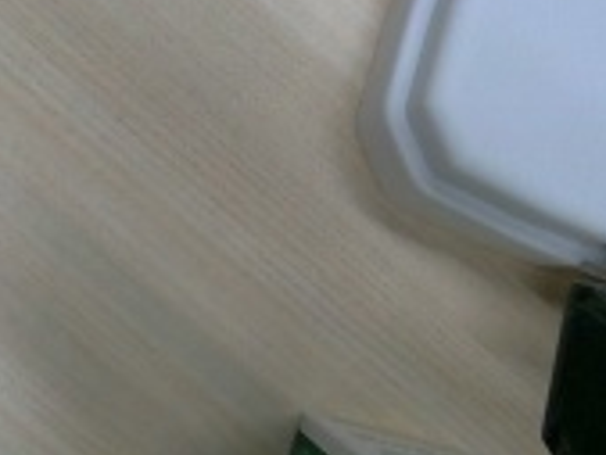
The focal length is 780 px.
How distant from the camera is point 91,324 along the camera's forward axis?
18.2cm

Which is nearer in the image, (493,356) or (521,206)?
(521,206)

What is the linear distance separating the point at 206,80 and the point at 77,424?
0.089 m

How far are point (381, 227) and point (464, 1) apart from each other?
0.055 m

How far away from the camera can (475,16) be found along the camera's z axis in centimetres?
18.1

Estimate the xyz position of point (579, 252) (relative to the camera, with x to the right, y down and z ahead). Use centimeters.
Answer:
(6.0, 0.6, 19.3)

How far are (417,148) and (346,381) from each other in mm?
59

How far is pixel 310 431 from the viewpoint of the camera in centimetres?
18.4

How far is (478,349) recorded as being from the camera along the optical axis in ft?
0.679

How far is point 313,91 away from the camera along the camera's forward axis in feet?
0.649

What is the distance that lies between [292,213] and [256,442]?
0.057 meters

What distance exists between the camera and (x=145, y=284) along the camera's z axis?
18.6 cm

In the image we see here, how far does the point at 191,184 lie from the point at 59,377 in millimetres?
57

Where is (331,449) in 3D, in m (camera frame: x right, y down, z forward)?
(0.005, 0.047, 0.168)

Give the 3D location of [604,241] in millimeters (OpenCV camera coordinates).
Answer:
(63, 3, 188)

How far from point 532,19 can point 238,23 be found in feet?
0.212

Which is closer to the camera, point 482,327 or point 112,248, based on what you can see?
point 112,248

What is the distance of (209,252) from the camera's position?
0.624 feet

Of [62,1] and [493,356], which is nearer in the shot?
[62,1]

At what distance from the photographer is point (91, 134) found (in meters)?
0.183

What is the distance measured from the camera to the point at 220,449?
190 mm
